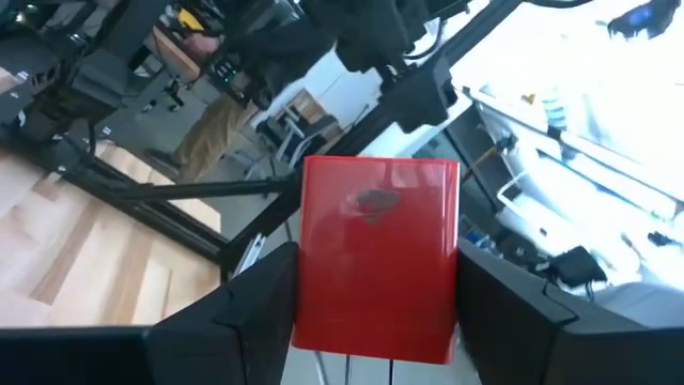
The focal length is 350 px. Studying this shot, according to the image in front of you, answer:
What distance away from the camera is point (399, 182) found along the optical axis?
3.93 inches

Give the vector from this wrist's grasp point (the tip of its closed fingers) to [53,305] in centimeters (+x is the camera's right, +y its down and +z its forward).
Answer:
(-33.9, 10.5, 28.0)

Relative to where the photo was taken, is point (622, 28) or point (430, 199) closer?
point (430, 199)

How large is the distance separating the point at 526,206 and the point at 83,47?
14.945ft

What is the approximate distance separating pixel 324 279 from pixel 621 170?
2.768 metres

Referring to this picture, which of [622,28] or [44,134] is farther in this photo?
[622,28]

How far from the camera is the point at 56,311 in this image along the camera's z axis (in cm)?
38.5

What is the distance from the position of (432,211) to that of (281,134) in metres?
3.647

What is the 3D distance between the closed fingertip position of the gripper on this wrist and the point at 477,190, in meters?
4.835

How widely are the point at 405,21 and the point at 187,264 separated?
548 millimetres

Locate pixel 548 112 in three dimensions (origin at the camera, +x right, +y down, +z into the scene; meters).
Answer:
(1.636, -0.664, 2.750)

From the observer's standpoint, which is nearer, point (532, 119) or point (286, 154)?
point (532, 119)

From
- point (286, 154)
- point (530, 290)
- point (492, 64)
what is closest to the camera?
point (530, 290)

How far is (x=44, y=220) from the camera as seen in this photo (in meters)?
0.454

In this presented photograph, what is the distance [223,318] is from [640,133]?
3261mm

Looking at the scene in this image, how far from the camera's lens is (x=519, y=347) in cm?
6.8

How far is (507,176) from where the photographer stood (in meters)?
4.485

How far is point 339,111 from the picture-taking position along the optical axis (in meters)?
3.765

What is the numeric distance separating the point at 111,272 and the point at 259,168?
3.120m

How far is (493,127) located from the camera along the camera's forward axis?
4.321 m

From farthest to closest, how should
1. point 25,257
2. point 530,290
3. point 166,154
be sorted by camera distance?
point 166,154
point 25,257
point 530,290

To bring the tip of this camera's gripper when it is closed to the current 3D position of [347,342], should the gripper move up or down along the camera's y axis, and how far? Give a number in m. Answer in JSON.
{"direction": "down", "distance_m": 0.022}

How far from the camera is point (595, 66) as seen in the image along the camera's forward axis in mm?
2481

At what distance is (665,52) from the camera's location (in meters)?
2.010

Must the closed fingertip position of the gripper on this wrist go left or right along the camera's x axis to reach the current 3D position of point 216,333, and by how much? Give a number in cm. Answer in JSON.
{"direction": "left", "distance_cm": 3.0}

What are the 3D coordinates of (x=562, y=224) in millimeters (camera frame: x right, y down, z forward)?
(2545, 328, 4007)

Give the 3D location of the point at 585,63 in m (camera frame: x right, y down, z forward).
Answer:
(1.764, -0.968, 2.511)
